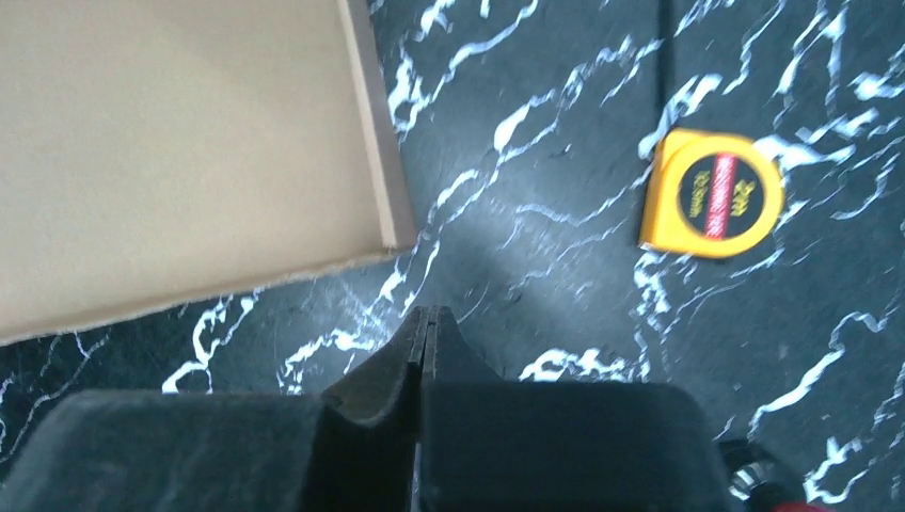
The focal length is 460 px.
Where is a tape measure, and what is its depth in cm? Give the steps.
Pixel: (714, 189)
Opposite edges: (649, 186), (782, 205)
Size in pixels = √((782 − 649)² + (205 − 186)²) = 134 px
True size ≈ 5.9 cm
Distance from the camera = focal length × true size / size in pixels = 460 × 5.9 / 134 = 20.3 cm
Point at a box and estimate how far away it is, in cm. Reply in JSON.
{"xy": [202, 181], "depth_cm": 24.7}
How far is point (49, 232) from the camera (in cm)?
25.3
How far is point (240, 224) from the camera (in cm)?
24.7
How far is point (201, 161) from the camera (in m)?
0.247
